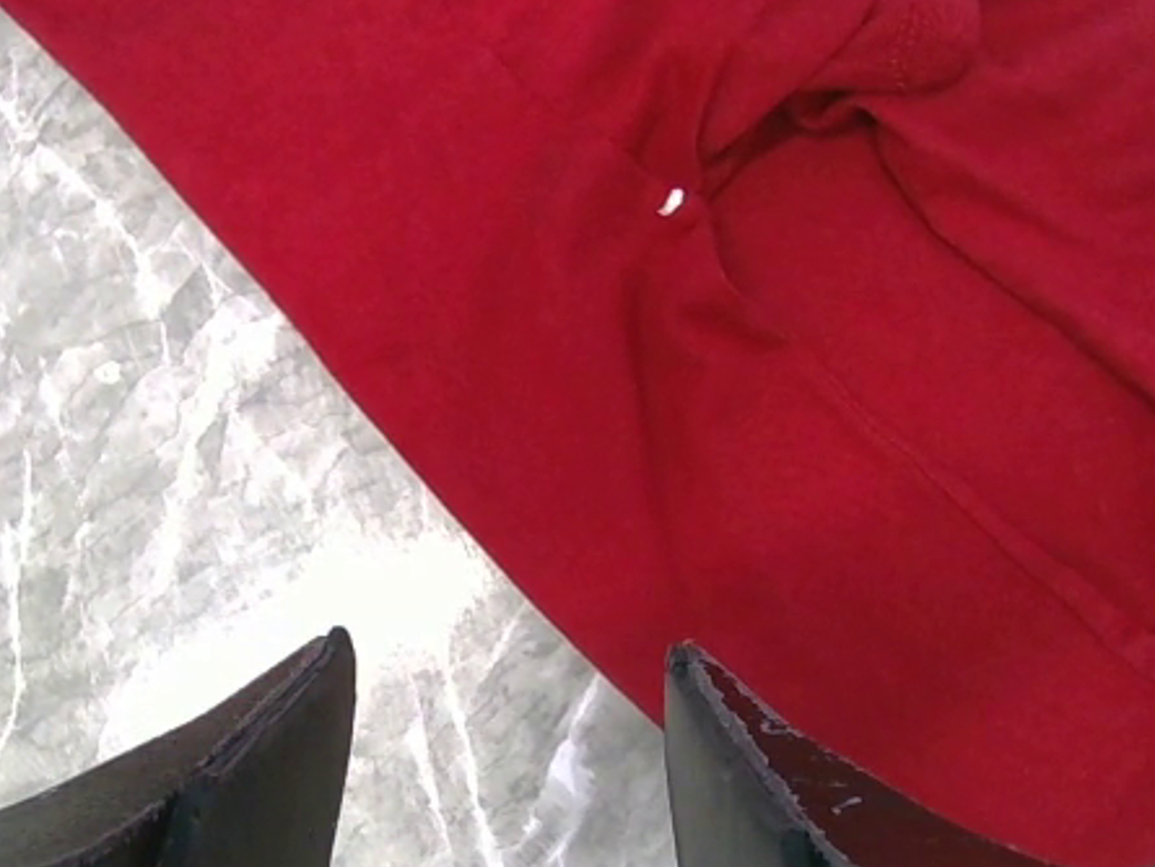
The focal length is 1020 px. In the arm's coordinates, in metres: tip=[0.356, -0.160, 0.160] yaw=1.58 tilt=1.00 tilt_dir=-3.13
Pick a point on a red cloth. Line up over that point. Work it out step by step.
Red cloth: at (969, 419)
Where the gripper would land: (532, 663)
Error right in the image: about 0.125 m
Error up in the image: about 0.070 m
Image right, in the arm's axes = (cos(yaw), sin(yaw)) = (cos(1.58), sin(1.58)) = (-0.009, 1.000)
Image up, in the arm's axes = (-sin(yaw), cos(yaw)) = (-1.000, -0.009)
Move = error right * image right + error up * image up = 0.125 * (-0.009, 1.000) + 0.070 * (-1.000, -0.009) = (-0.071, 0.124) m
New position = tip + move = (0.356, -0.160) + (-0.071, 0.124) = (0.285, -0.036) m
Length of the move = sqrt((-0.071)^2 + 0.124^2) = 0.143 m
Already lined up (within 0.02 m)? 0.143 >= 0.02, so no
